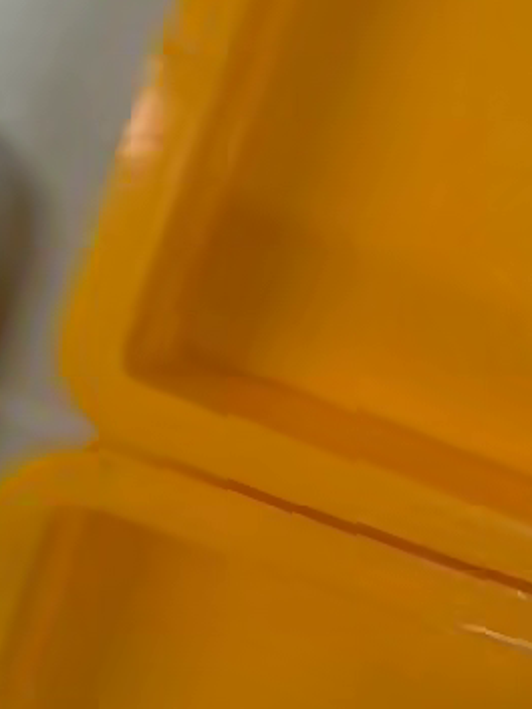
[INFO] the point at (95,409) distance to camera: 7.6 inches
[INFO] range the point at (341,564) to the point at (15,558): 3.1 inches
[INFO] camera-to-point at (462,544) distance: 7.7 inches
[INFO] the point at (15,558) camera range: 7.7 inches
[INFO] range the point at (83,272) to the point at (381,623): 6.0 inches
[INFO] distance from camera to the point at (381,623): 10.3 inches
